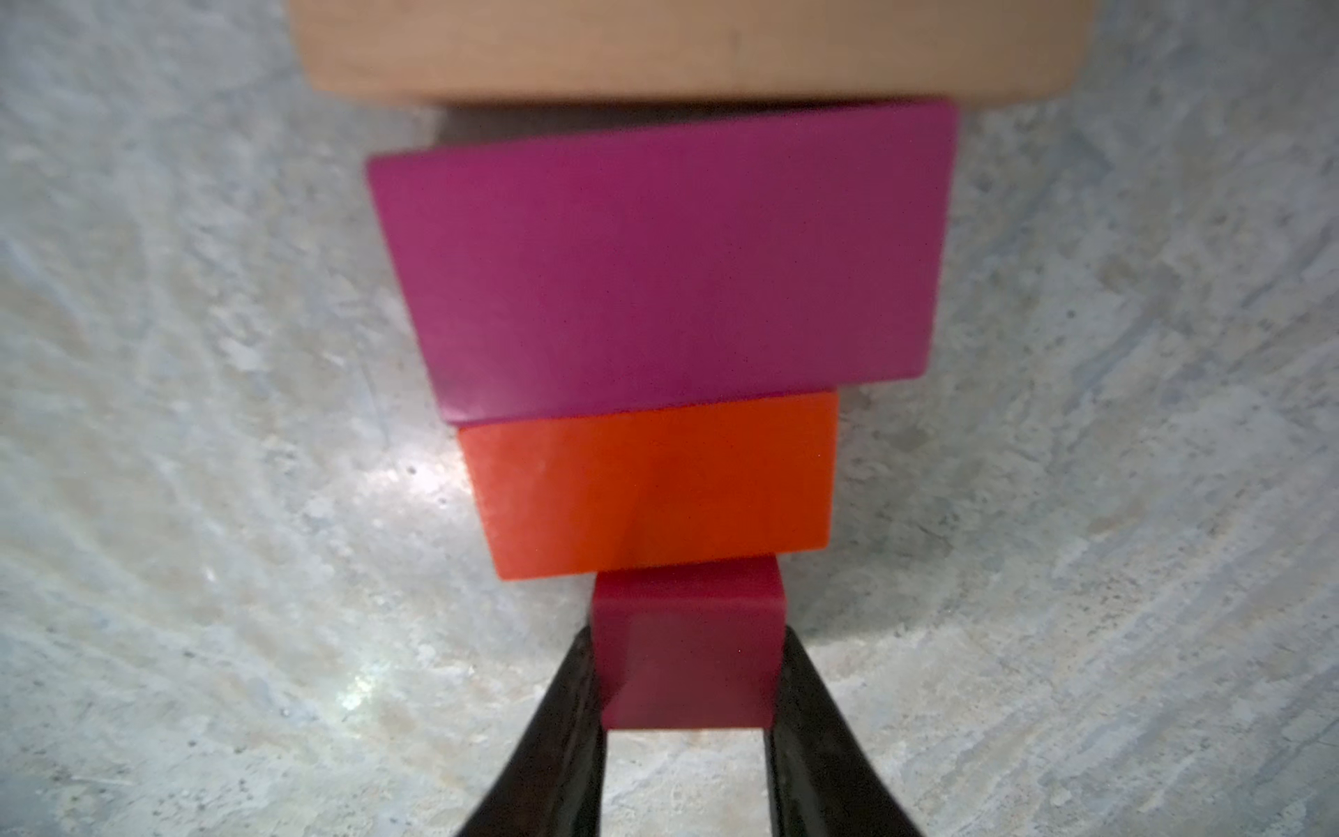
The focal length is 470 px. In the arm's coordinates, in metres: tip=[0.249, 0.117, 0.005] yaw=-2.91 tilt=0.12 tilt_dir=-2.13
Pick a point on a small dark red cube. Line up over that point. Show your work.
Small dark red cube: pixel (689, 622)
Going straight down, the gripper lands at: (684, 682)
Gap right in the image ≈ 0.000 m
Gap up in the image ≈ 0.026 m
Image right, in the arm's axes = (cos(yaw), sin(yaw)) = (cos(-2.91), sin(-2.91)) = (-0.973, -0.230)
Image up, in the arm's axes = (-sin(yaw), cos(yaw)) = (0.230, -0.973)
Move = gap right × image right + gap up × image up = 0.000 × (-0.973, -0.230) + 0.026 × (0.230, -0.973) = (0.006, -0.025) m
Goal = tip + move = (0.249, 0.117) + (0.006, -0.025) = (0.255, 0.092) m
Distance to move = √(0.006² + (-0.025)²) = 0.026 m
Lined up to begin with (within 0.02 m)? 0.026 ≥ 0.02, so no
